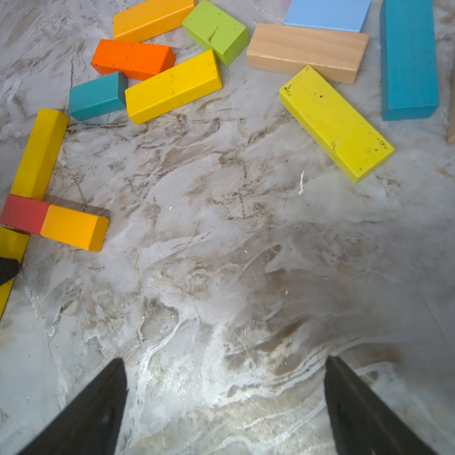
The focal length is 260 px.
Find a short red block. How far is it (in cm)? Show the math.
Location: (23, 212)
Opposite edges: (19, 229), (29, 198)
Span in pixels = √((29 − 19)² + (229 − 198)²) = 33 px
Physical span ≈ 3.0 cm
Distance from the camera = focal length × physical span ÷ span in pixels = 260 × 3.0 ÷ 33 = 23.6 cm
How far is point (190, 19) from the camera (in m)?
0.236
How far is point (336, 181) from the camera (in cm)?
18.7
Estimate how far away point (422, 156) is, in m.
0.174
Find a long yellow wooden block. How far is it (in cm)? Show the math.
Location: (51, 122)
Opposite edges: (26, 196), (56, 111)
Span in pixels = √((56 − 26)² + (196 − 111)²) = 90 px
Physical span ≈ 8.8 cm
Distance from the camera = focal length × physical span ÷ span in pixels = 260 × 8.8 ÷ 90 = 25.4 cm
